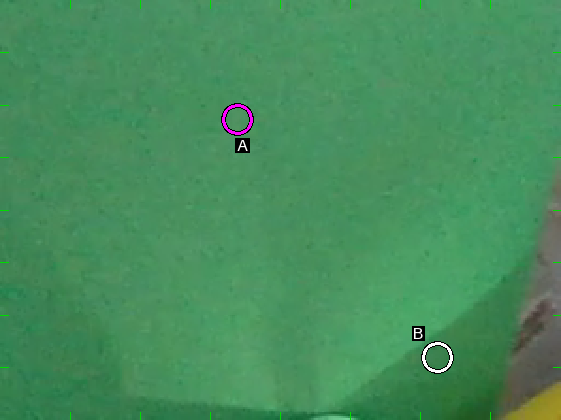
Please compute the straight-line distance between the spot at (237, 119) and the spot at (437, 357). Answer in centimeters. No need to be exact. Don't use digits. five centimetres
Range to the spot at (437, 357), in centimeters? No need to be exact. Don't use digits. thirteen centimetres
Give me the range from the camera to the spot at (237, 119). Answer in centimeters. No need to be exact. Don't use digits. ten centimetres
